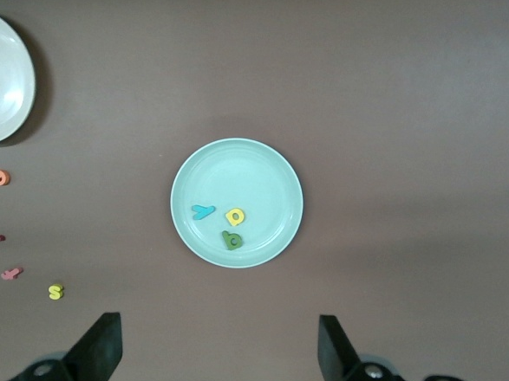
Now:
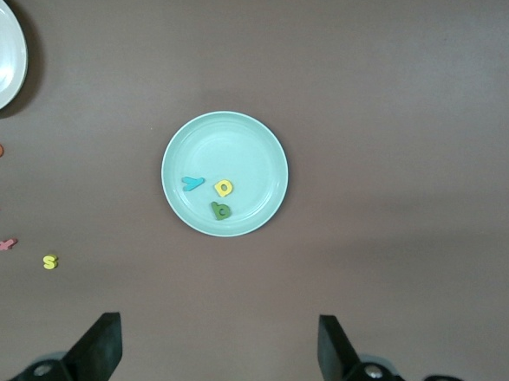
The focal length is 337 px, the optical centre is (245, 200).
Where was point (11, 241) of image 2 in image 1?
[17, 270]
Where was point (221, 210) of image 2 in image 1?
[232, 240]
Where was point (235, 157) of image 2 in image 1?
[247, 184]
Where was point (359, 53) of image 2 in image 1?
[377, 76]
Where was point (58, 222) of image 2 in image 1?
[64, 251]
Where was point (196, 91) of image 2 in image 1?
[206, 117]
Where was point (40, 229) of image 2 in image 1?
[46, 258]
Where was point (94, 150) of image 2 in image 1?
[102, 177]
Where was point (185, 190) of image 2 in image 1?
[195, 218]
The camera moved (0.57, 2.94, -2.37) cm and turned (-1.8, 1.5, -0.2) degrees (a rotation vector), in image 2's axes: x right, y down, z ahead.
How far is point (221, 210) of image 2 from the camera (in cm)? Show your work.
Match in image 1: (232, 240)
Lens distortion: small
Without the rotation = (232, 240) rotated by (1.8, -1.5, 0.2) degrees = (223, 229)
Parallax in y = 229 - 210 = 19 px
Pixels from centre = 229 - 200 = 29 px
Depth = (focal length * move down - pixels from centre * move ahead) / parallax = (337 * 2.94 - 29 * (-2.37)) / 19 = (990.78 - (-68.73)) / 19 = 1059.51 / 19 = 55.8 cm
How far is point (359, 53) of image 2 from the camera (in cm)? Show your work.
Match in image 1: (377, 76)
Lens distortion: small
Without the rotation = (377, 76) rotated by (1.8, -1.5, 0.2) degrees = (369, 66)
Parallax in y = 66 - 53 = 13 px
Pixels from centre = 66 - 200 = -134 px
Depth = (focal length * move down - pixels from centre * move ahead) / parallax = (337 * 2.94 - (-134) * (-2.37)) / 13 = (990.78 - 317.58) / 13 = 673.2 / 13 = 51.8 cm
